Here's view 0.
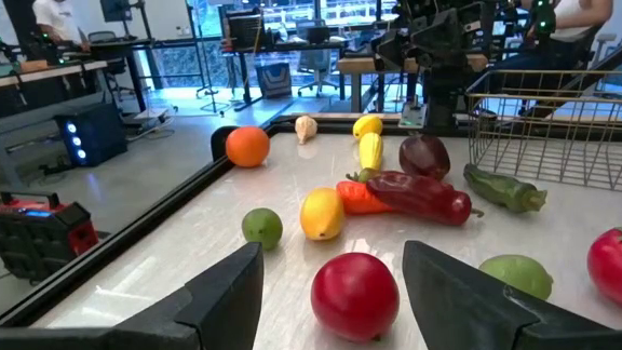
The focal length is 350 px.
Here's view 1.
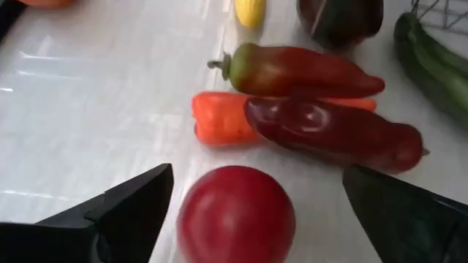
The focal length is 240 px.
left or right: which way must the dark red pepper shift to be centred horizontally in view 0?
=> left
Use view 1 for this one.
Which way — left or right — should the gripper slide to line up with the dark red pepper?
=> right
